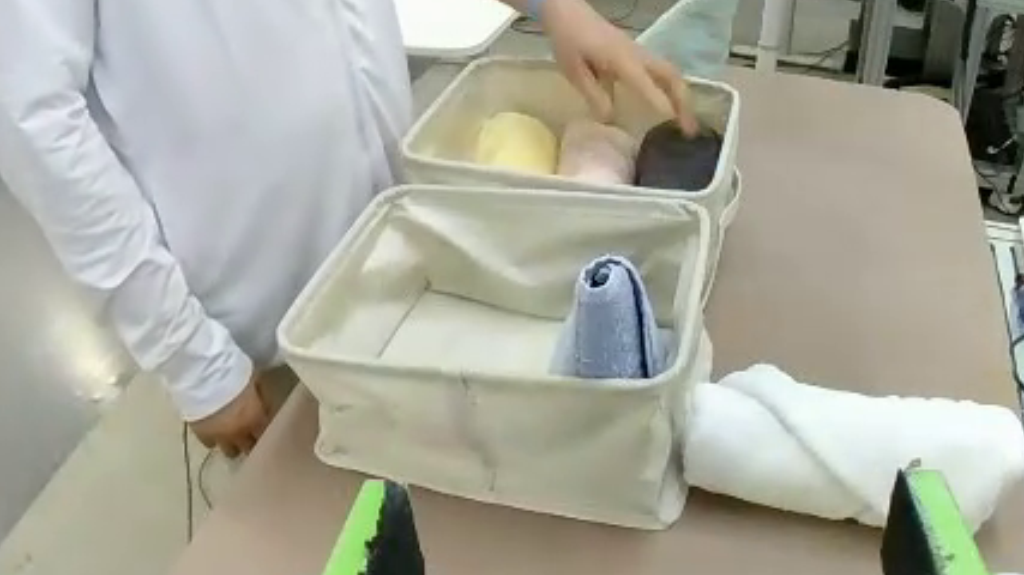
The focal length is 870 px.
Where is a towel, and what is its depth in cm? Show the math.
Position in the image: (773, 442)
Opposite edges: (846, 519), (868, 396)
Apparent span = √((868 − 846)² + (519 − 396)²) = 125 px
Actual span ≈ 8.7 cm
Depth = focal length × actual span / apparent span = 870 × 8.7 / 125 = 60.6 cm
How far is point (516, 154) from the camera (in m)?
0.836
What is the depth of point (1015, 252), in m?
1.135
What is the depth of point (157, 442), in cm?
169.9
